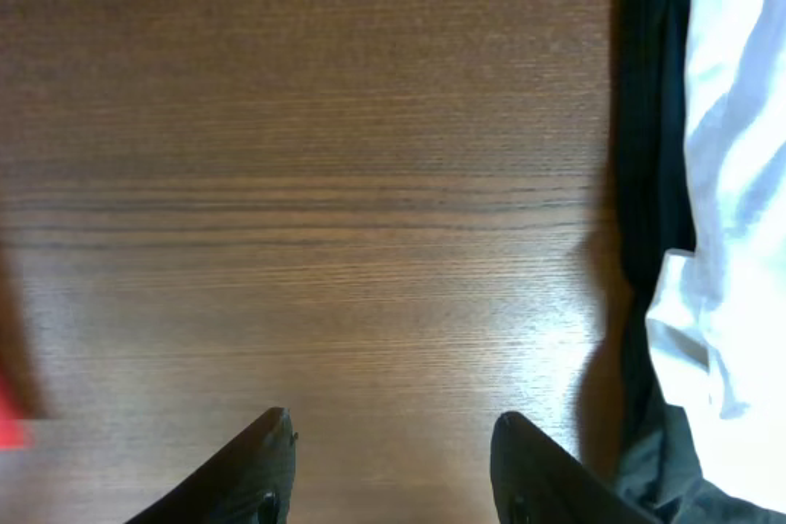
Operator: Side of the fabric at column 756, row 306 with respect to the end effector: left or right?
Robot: Right, judging by the image.
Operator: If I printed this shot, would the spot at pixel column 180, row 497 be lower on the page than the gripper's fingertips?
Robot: Yes.
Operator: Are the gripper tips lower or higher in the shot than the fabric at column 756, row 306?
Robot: In the shot, the gripper tips appear lower than the fabric at column 756, row 306.
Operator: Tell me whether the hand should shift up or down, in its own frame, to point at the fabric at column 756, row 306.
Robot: Move down.
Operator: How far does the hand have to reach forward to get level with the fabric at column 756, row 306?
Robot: 0.100 metres or so.
